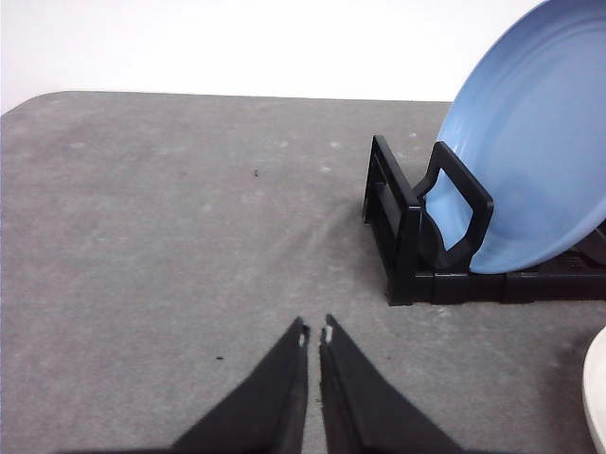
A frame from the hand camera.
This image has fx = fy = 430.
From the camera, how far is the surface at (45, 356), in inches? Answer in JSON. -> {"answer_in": 9.9}
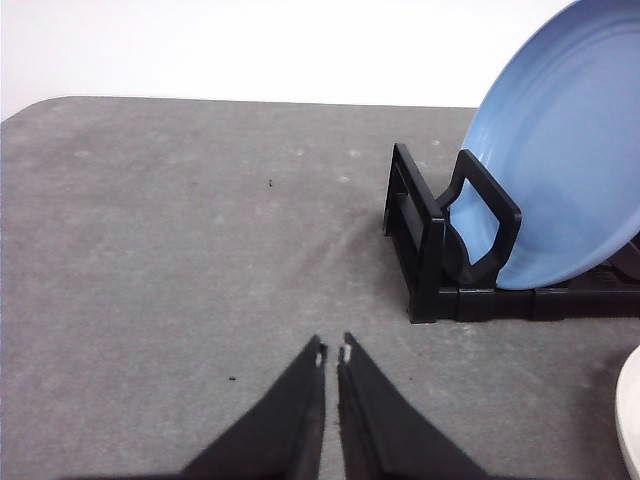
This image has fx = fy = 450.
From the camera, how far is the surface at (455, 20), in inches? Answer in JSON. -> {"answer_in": 25.9}
